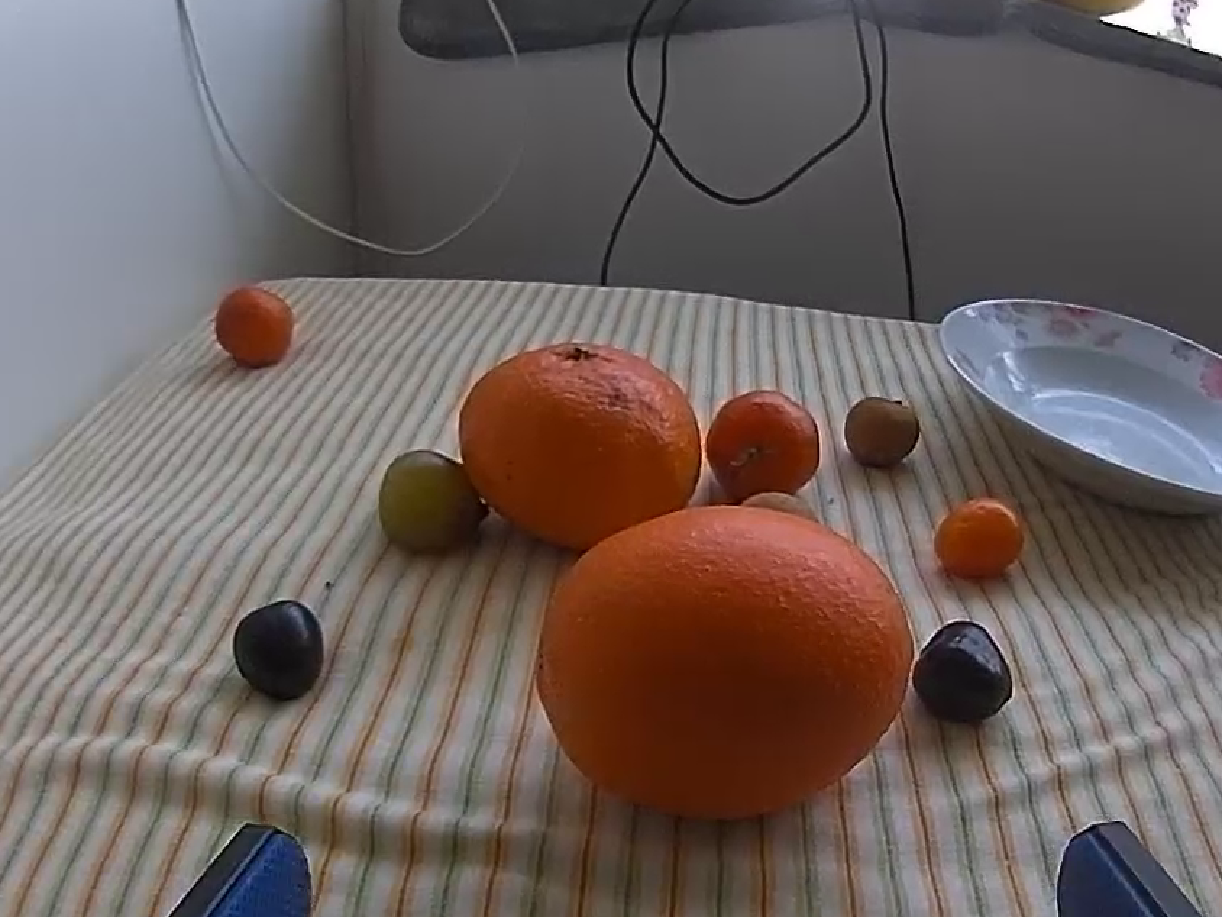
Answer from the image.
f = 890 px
In photo terms, if a rope tied to the flowered white plate at (1125, 409) is pulled rightwards, does the flowered white plate at (1125, 409) move toward the centre or away from the centre?

Away from the centre

In top-left-origin pixel coordinates, is the y of the large orange at (723, 658) minus the y of the green fruit at (426, 507) negative or positive?

Positive

Once the image is turned upside down by a half-turn rotation, is the green fruit at (426, 507) on the left or right of the large orange at (723, 658)?

Right

Looking at this photo directly, which side of the picture is the flowered white plate at (1125, 409) on, left or right?

Right

Suppose the large orange at (723, 658) and the green fruit at (426, 507) switched positions. On which side of the large orange at (723, 658) would the green fruit at (426, 507) then be, left or right?

Right

In a depth map from this camera where larger values mean farther, would the green fruit at (426, 507) have a smaller value than the large orange at (723, 658)?

No

